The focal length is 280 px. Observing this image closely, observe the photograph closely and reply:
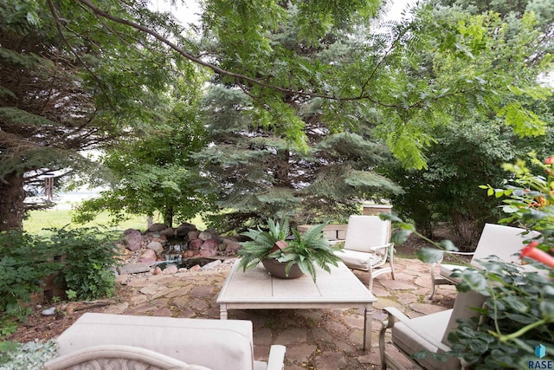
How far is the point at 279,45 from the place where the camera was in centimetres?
210

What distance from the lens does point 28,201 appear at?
17.0ft

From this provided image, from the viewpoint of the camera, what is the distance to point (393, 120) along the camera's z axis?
1926 mm

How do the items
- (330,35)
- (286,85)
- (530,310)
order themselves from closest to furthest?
(530,310) → (286,85) → (330,35)

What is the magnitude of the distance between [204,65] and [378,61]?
4.11ft

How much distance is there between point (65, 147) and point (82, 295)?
8.26 ft

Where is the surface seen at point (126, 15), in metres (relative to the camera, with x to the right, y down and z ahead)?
(-1.29, -1.45, 2.41)

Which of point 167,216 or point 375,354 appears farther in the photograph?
point 167,216

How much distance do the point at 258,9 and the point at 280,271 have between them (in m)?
2.11

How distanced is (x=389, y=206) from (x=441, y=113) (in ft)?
9.79

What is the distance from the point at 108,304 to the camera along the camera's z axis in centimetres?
297

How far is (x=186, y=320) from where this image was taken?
0.93m

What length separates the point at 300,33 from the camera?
2094 millimetres

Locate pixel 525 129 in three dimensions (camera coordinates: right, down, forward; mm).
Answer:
(1468, -327, 1657)

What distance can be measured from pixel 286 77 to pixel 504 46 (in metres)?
6.05

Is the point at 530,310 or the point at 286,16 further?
the point at 286,16

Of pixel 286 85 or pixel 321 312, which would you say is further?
pixel 321 312

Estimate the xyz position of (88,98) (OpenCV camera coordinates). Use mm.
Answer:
(-2869, -1319, 4281)

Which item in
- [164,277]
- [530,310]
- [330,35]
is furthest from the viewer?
[330,35]

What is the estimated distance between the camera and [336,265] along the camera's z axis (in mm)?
2377

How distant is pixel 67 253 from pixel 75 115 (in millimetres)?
2690

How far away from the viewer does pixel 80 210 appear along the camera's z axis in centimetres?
650

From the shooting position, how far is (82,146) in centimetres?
484
